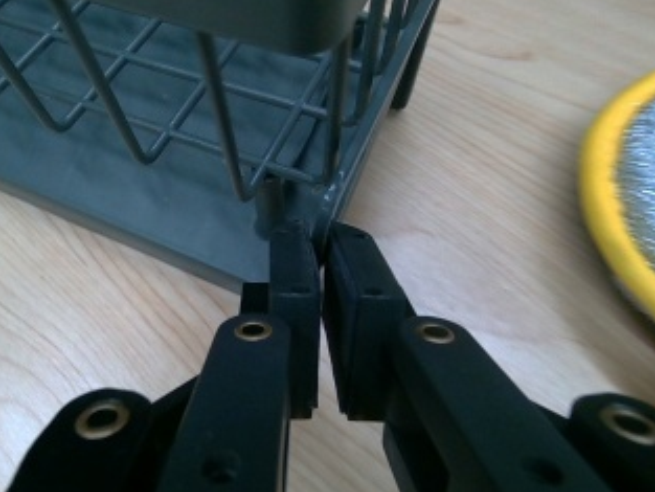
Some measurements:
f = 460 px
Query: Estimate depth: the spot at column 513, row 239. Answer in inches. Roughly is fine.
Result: 6in.
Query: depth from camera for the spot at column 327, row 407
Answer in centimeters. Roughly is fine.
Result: Looks like 13cm.
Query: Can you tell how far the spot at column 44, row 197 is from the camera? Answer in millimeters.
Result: Roughly 140mm.
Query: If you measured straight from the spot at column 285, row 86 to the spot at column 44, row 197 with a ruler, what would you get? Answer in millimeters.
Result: That's roughly 90mm.
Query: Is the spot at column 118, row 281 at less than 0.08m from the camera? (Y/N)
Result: N.
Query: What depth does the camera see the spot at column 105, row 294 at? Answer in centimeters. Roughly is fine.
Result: The spot at column 105, row 294 sits about 14cm away.
